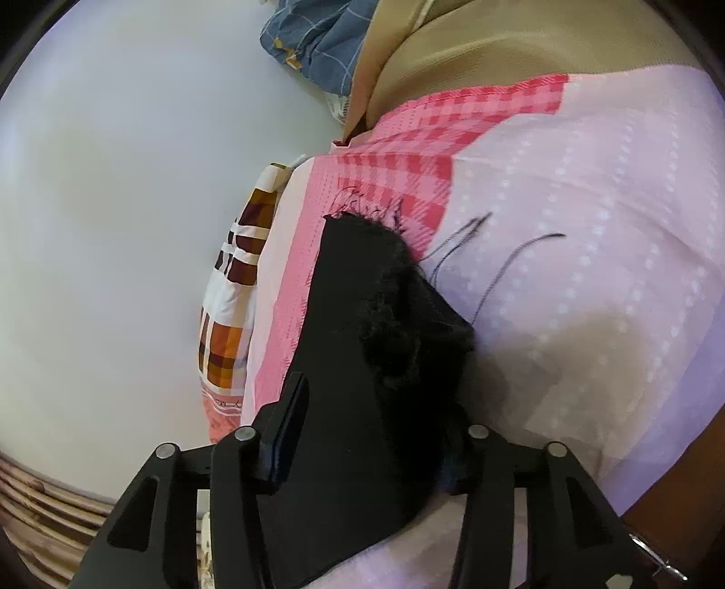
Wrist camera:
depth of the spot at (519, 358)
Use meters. Approx. 0.082 m.
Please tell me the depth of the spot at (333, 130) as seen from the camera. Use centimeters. Approx. 63.6 cm.
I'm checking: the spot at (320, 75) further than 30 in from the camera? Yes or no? No.
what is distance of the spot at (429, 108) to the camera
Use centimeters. Approx. 22.5 cm.
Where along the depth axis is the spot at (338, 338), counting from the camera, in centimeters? Approx. 18.3 cm.
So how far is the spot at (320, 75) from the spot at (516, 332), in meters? Approx. 0.592 m.
